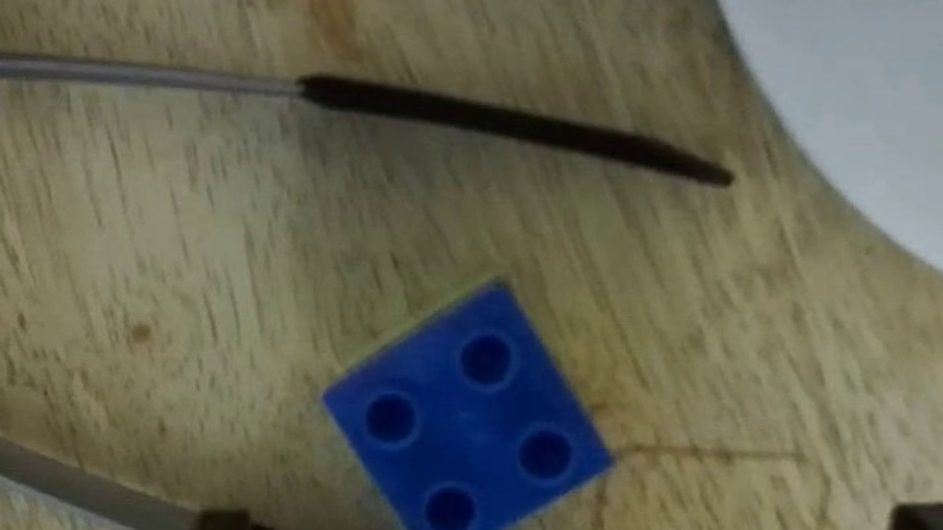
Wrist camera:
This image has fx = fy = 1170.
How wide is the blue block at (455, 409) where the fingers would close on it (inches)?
1.2 in
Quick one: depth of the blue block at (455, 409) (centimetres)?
16.8 cm
